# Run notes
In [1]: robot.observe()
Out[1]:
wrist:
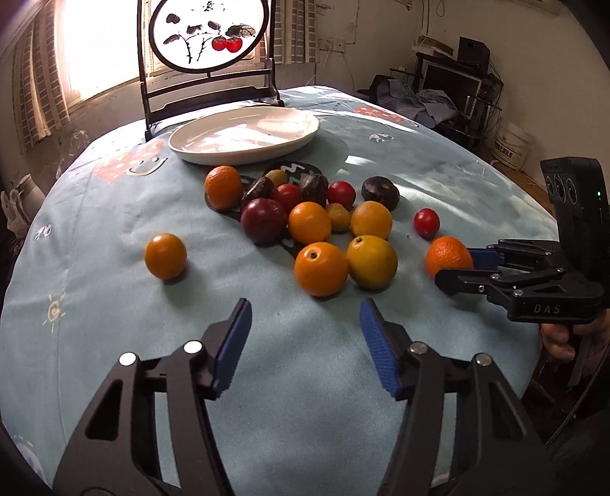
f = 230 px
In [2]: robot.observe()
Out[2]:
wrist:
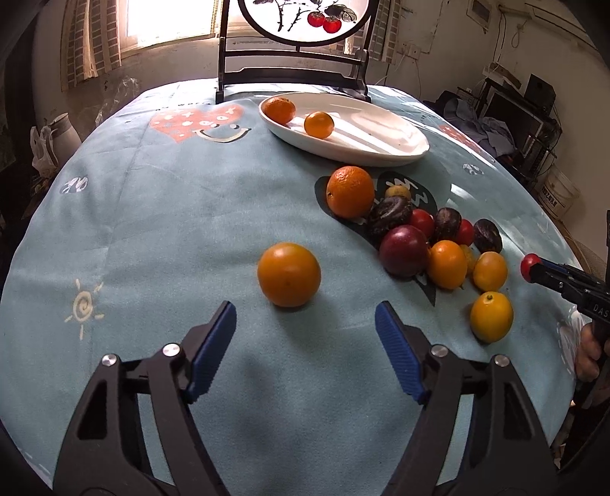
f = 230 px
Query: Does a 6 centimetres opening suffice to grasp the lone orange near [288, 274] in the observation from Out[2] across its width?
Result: Yes.
